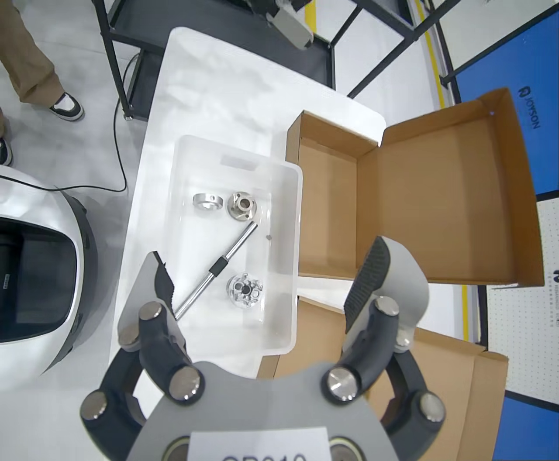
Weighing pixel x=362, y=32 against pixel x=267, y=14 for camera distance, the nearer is pixel x=267, y=14.
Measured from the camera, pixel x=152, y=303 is 81mm away.
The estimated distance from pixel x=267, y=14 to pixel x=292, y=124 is 243mm.
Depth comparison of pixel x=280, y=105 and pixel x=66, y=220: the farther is pixel x=66, y=220.
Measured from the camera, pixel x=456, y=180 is 366mm away.
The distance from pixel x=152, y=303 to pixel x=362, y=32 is 2515mm.
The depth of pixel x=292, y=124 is 452mm.
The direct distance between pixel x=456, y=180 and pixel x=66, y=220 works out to 950mm.
